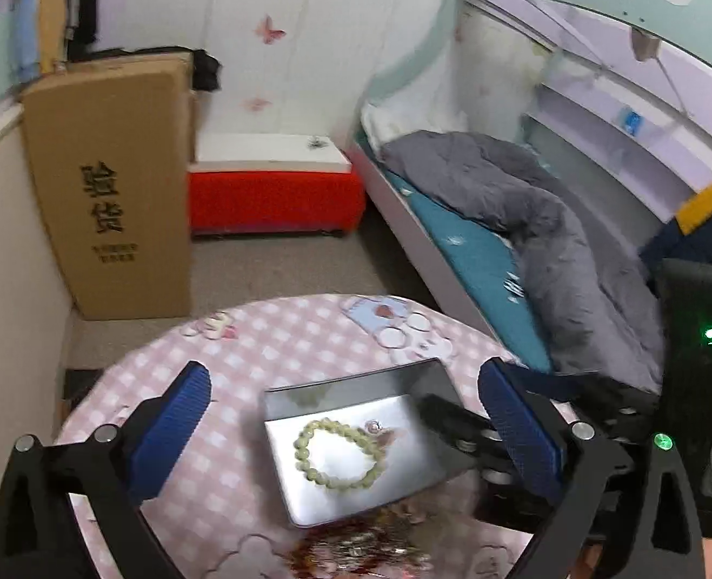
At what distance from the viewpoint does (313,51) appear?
1.159m

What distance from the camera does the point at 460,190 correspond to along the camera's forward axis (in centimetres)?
117.0

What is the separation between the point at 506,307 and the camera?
2.931ft

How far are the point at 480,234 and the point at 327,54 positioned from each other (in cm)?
99.7

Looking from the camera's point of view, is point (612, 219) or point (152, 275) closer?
point (152, 275)

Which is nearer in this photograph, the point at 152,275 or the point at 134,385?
the point at 134,385

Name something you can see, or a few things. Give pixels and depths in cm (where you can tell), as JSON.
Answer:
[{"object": "bed", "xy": [494, 260], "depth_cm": 104.7}, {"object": "round bench", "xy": [245, 346], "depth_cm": 29.5}, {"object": "tall cardboard carton", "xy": [115, 189], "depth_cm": 66.1}, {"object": "pale green bead bracelet", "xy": [337, 454]}, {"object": "shallow metal tin", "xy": [359, 422], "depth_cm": 26.9}]

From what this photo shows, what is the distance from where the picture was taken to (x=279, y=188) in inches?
48.78

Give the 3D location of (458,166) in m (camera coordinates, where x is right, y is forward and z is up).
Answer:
(0.428, 1.278, 0.503)

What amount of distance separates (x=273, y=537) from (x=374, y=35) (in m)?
1.638

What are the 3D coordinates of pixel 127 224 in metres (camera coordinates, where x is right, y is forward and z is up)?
(-0.625, 0.747, 0.170)

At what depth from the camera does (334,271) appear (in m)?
1.429

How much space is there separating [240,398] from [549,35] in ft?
7.332

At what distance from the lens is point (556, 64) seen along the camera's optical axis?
1440 millimetres

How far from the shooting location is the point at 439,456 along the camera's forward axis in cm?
26.2

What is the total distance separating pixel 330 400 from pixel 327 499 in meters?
0.080

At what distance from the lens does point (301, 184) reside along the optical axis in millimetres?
1261

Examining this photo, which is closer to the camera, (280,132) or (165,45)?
(165,45)
